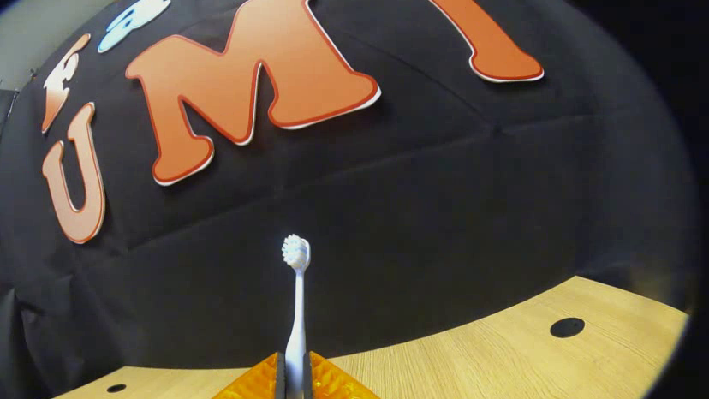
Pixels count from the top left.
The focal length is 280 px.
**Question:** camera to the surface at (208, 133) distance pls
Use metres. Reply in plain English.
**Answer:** Maybe 0.360 meters.

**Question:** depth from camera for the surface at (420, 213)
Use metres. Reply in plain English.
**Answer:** Depth: 0.381 meters.

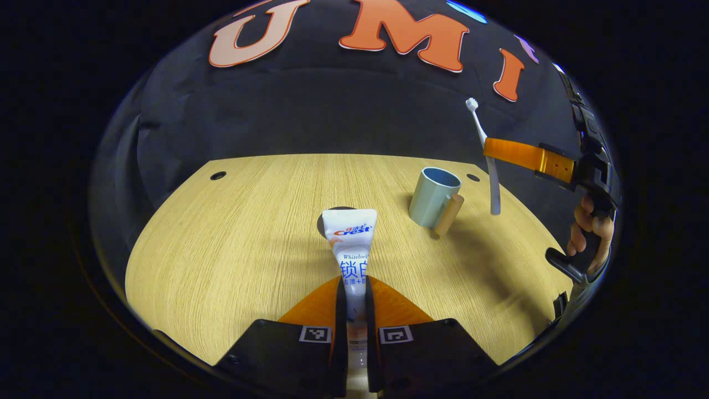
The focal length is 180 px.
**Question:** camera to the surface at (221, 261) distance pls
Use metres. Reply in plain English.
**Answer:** Maybe 0.220 meters.

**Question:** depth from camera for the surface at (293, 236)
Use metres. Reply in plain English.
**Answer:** Depth: 0.287 meters.

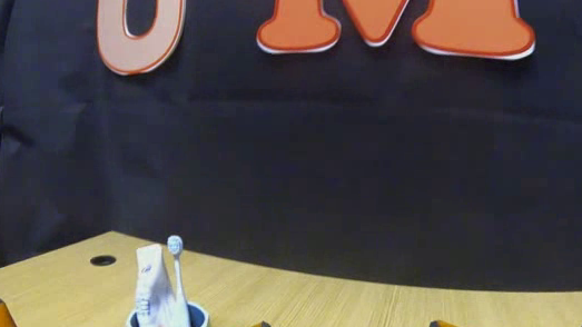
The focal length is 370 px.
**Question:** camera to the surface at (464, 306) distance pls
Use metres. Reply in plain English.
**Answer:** Maybe 0.422 meters.

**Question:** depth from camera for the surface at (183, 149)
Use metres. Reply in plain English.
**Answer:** Depth: 0.589 meters.

